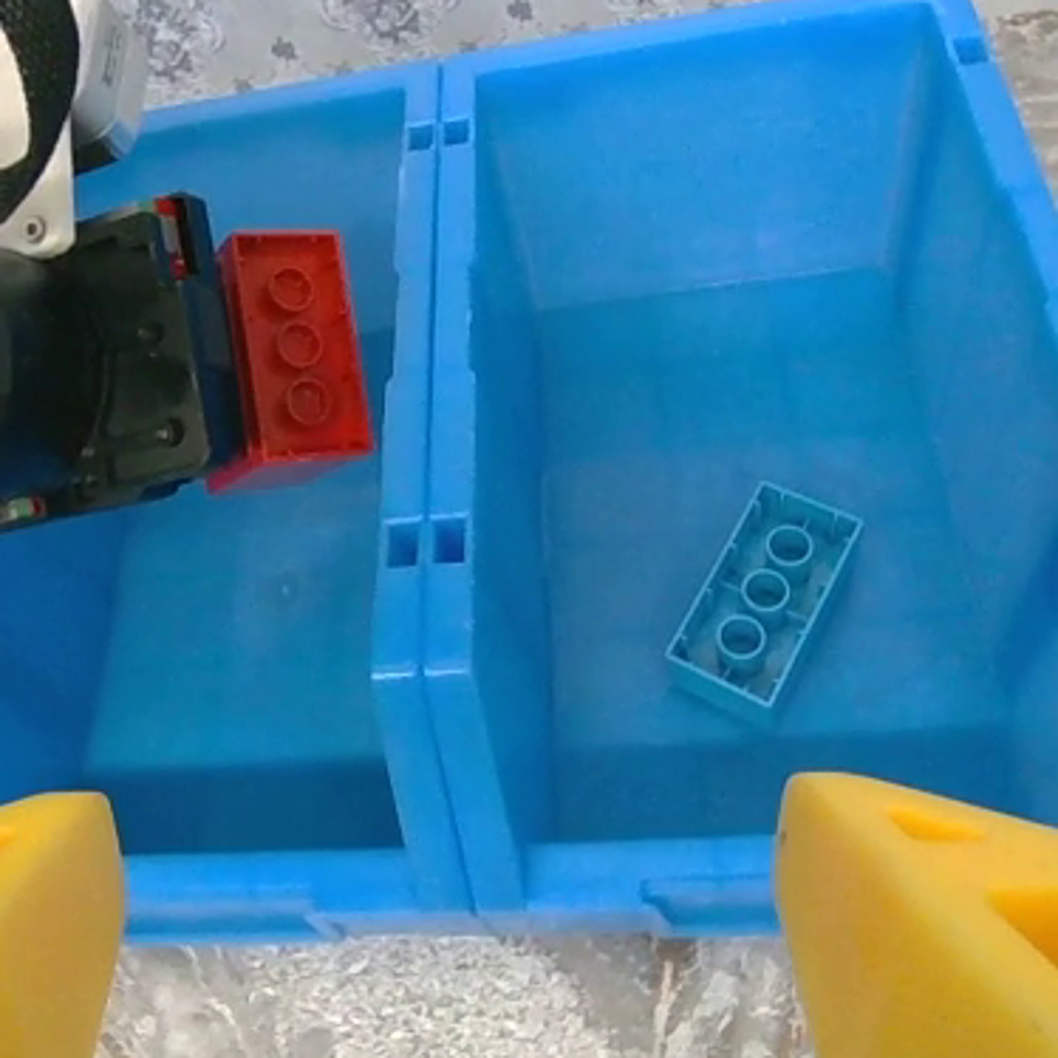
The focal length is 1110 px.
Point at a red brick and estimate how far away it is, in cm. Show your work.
Pixel: (295, 349)
Endpoints: (277, 233), (291, 465)
Size in pixels = sqrt((291 - 277)^2 + (465 - 233)^2) = 232 px
Physical size: about 5.9 cm
Distance = focal length * physical size / size in pixels = 1110 * 5.9 / 232 = 28.2 cm
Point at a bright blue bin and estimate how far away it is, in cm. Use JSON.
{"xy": [420, 108], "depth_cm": 33.0}
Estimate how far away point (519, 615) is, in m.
0.289
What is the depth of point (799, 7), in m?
0.318
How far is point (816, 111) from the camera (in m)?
0.336
